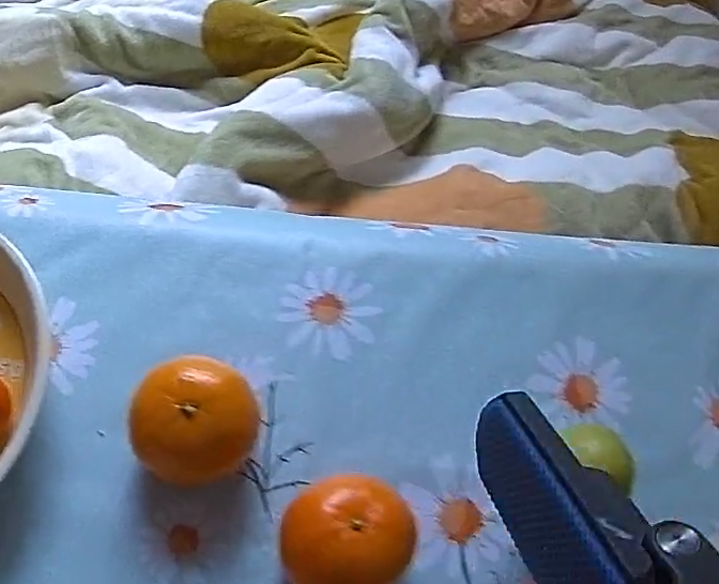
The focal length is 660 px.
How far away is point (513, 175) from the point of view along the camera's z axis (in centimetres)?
63.6

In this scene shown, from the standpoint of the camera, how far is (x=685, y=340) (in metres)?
0.37

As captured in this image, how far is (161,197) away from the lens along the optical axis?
57.2cm

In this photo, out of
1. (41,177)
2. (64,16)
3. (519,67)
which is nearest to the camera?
(41,177)

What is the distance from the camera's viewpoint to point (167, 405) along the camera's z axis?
26.5cm

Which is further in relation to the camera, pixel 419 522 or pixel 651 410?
pixel 651 410

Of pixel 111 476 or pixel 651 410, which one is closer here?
pixel 111 476

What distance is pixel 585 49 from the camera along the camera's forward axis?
80.0 centimetres

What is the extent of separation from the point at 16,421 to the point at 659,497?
0.33 m

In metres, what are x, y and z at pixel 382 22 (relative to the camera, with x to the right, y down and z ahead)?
(0.034, -0.297, 0.695)

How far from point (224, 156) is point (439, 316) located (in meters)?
0.27

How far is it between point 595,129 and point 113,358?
59.9 cm

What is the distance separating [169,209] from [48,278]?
0.09 meters

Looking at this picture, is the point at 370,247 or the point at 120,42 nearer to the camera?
the point at 370,247

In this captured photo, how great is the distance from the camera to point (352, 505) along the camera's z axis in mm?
258

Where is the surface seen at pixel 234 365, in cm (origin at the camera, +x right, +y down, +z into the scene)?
(-6.2, 3.8, 33.0)

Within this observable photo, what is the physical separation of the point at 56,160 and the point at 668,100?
71.2 cm

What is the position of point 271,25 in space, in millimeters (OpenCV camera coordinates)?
(-91, -296, 685)

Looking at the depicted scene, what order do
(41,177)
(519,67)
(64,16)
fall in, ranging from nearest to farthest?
(41,177) < (64,16) < (519,67)

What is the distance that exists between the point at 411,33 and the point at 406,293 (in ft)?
1.47

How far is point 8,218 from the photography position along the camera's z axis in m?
0.36

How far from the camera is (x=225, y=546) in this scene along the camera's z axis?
0.28 m

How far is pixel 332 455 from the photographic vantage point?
31.2 cm
